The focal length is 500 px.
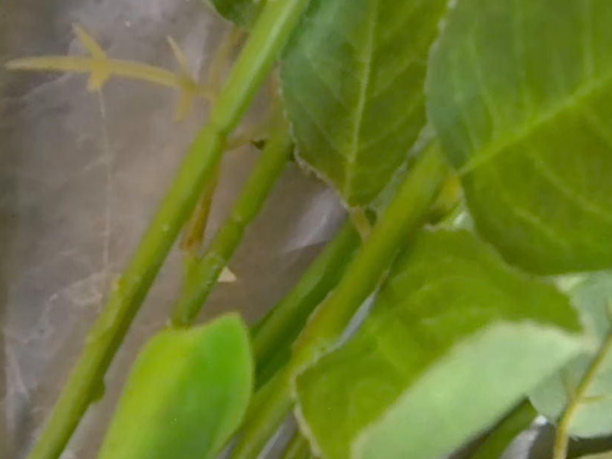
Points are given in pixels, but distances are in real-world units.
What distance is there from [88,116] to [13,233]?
3.1 cm

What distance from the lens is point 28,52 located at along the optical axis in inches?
4.44

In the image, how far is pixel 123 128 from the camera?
11.3 centimetres

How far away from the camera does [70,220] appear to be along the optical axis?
116mm

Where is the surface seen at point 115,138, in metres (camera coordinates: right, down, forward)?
(-0.041, -0.018, 0.113)

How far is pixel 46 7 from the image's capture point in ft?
0.367

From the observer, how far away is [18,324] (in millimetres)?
120

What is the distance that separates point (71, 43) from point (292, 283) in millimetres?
66

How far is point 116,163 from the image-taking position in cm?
11.4

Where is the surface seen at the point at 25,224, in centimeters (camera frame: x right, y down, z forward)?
(-6.2, -0.1, 11.7)

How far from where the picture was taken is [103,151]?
0.374 ft

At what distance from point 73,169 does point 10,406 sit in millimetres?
57

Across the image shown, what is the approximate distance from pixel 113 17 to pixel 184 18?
0.015m

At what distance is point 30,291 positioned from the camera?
0.390 ft

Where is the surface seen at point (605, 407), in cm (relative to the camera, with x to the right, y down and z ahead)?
(6.2, 3.4, 9.7)

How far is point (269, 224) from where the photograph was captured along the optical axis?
113mm
